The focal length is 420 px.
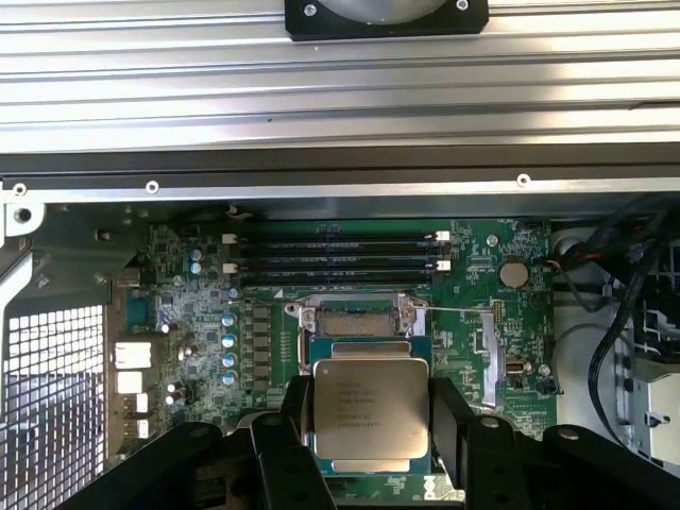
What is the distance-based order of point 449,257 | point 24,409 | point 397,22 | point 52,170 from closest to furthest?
point 52,170
point 24,409
point 449,257
point 397,22

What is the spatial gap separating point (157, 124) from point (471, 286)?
277 millimetres

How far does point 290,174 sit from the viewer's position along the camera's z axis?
6.09 inches

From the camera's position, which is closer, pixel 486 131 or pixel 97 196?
pixel 97 196

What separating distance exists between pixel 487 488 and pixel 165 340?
10.78 inches

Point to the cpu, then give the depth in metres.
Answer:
(371, 412), 0.138 metres

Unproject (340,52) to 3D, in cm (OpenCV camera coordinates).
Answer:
(0.1, -16.7, 33.6)

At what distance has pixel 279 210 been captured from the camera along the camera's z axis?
0.993ft

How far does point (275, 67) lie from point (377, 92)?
0.09 meters

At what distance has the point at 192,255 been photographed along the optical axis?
11.90 inches

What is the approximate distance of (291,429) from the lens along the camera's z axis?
0.10 meters

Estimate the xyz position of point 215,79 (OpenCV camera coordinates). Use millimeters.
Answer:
(-101, -146, 336)

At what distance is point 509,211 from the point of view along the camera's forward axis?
0.29 m

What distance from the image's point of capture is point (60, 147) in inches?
12.97

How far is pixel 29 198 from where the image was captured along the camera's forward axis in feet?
0.51

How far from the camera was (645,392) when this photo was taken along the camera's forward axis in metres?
0.22

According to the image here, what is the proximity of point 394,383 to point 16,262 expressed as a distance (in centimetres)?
15.7

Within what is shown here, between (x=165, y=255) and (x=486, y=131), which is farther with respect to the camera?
(x=486, y=131)
